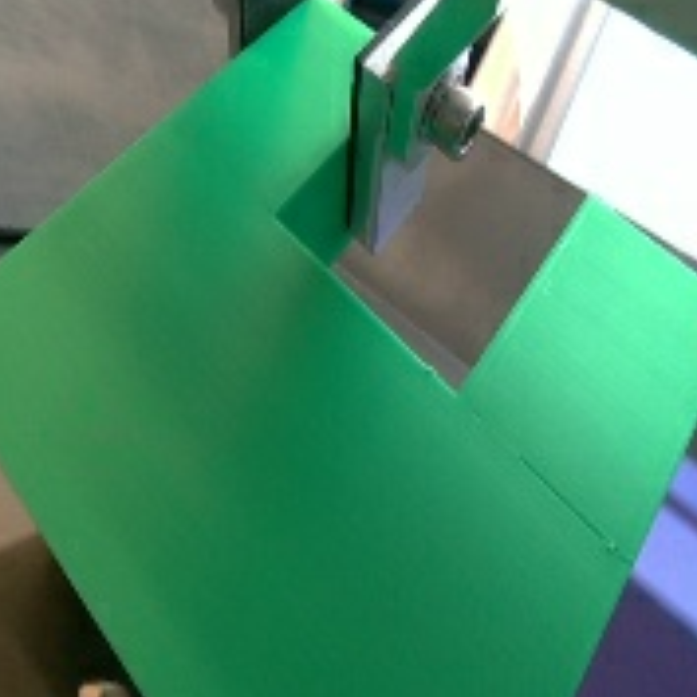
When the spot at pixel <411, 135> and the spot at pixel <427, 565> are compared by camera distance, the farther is the spot at pixel <411, 135>.
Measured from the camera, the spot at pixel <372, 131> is 11.6 cm away.
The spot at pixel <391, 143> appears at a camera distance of 11.8 cm.
